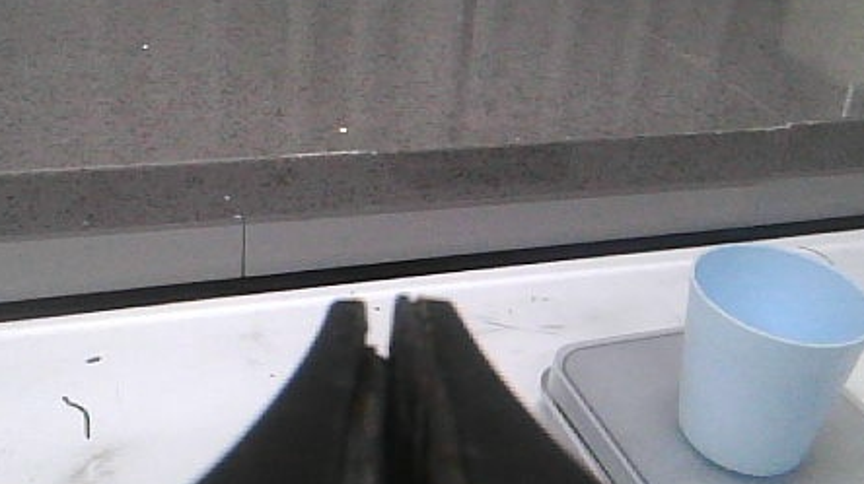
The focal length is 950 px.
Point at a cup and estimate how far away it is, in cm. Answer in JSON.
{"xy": [777, 354], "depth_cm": 38.6}
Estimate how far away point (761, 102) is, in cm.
69.5
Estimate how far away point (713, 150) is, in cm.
64.7
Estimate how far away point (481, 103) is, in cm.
65.4
